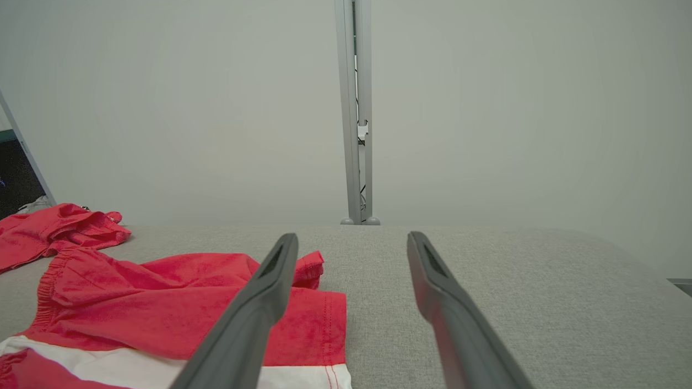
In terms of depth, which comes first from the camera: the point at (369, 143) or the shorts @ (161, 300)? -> the shorts @ (161, 300)
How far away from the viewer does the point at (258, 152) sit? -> 715 mm
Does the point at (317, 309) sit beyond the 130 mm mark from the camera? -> yep
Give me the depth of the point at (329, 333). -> 206 mm
